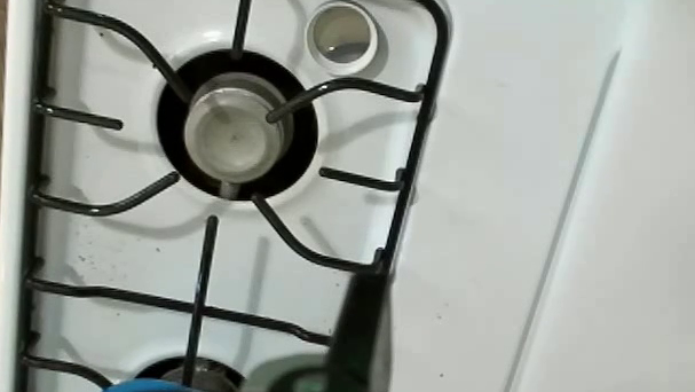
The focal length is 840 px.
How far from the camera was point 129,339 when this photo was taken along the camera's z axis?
62.2cm

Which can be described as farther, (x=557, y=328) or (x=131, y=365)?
(x=131, y=365)

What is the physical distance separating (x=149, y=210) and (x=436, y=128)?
0.202 metres

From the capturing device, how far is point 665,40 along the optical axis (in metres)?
0.482

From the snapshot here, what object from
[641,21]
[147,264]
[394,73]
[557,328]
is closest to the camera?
[641,21]

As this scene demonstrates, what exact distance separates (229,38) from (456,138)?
0.492 feet

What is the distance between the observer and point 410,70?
51.5 centimetres

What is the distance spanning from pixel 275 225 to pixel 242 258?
0.072 m

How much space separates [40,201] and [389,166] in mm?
223

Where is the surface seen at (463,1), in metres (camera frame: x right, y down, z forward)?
(0.069, -0.114, 0.492)

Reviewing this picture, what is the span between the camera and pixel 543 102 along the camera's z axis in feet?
1.675

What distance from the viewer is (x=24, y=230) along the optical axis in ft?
1.874

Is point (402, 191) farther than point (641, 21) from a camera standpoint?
Yes

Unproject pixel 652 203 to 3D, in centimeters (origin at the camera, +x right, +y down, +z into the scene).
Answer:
(19.5, 0.5, 51.9)

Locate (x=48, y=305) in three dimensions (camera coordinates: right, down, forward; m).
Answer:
(-0.203, 0.076, 0.607)

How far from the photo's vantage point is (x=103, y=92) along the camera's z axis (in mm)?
548

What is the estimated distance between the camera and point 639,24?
482mm

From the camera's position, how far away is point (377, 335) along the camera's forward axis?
133 millimetres

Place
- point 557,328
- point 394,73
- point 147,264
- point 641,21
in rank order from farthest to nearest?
1. point 147,264
2. point 557,328
3. point 394,73
4. point 641,21

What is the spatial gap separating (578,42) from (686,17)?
0.064 m

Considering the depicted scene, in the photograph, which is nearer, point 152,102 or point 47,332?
point 152,102

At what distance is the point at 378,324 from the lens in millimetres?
136

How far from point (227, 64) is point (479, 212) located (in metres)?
0.183
